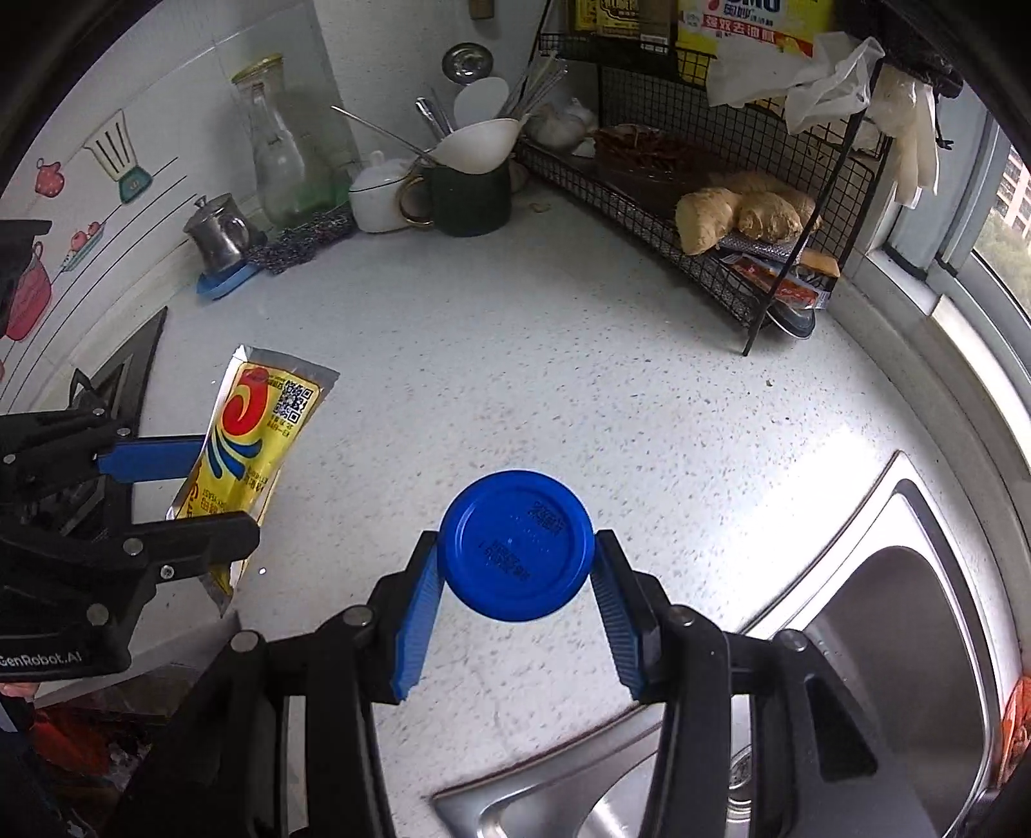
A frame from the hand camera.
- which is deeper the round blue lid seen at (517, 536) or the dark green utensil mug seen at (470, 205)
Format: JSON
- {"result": "dark green utensil mug"}
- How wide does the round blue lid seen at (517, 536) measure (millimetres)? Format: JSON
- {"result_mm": 43}
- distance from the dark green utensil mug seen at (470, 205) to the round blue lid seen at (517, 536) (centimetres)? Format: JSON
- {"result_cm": 33.9}
